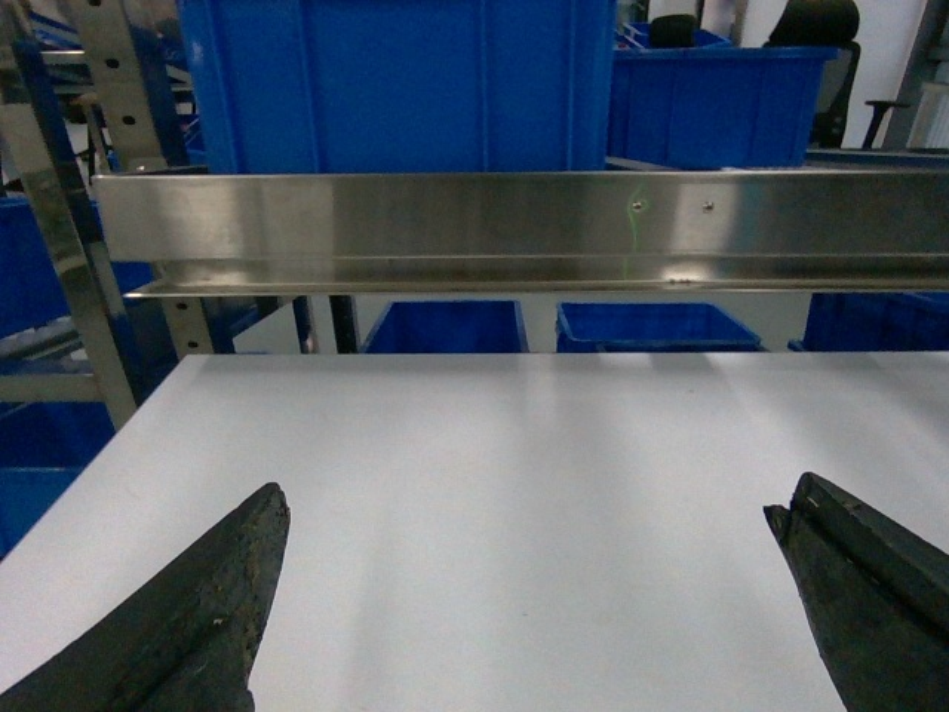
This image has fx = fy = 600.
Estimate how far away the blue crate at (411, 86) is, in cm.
45.9
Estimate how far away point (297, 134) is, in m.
0.466
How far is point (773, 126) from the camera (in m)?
0.954
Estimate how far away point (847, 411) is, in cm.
50.0
